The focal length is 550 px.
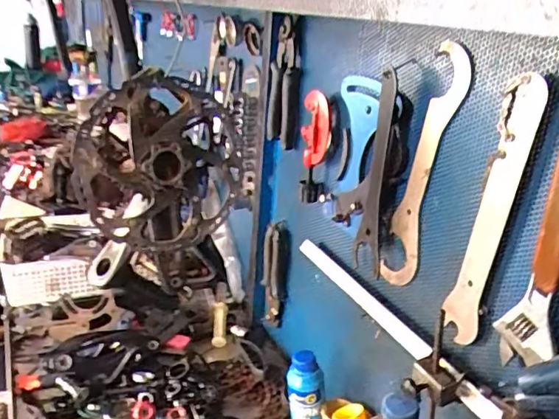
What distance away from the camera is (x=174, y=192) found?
625 mm

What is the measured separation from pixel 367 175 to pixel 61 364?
558mm

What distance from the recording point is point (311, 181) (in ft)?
2.43

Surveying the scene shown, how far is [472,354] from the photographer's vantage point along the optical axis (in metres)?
0.55

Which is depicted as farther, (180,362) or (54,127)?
(54,127)

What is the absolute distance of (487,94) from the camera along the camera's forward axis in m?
0.50

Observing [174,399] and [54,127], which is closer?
[174,399]

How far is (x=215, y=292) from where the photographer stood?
1.10 m

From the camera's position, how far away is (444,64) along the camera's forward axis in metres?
0.54

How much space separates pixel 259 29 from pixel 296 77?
0.15 m

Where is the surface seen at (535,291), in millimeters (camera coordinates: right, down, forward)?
(210, 67, 451)

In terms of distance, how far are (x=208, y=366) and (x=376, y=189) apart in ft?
1.58

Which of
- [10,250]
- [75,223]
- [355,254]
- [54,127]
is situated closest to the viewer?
[355,254]

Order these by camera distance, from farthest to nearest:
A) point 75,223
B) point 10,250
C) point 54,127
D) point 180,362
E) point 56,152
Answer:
point 54,127 > point 56,152 > point 75,223 > point 10,250 > point 180,362

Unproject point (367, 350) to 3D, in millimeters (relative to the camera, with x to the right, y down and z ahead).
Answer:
(113, 181, 706)

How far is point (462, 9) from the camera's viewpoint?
22.3 centimetres

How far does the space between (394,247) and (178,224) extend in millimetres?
265

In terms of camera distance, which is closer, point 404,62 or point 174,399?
point 404,62

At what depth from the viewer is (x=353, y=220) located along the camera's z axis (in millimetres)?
684

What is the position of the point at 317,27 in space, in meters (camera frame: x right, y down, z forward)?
(0.049, -0.234, 0.708)

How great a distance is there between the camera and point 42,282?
0.97 metres

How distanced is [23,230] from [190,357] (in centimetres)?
39.3

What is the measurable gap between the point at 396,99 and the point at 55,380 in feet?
2.16
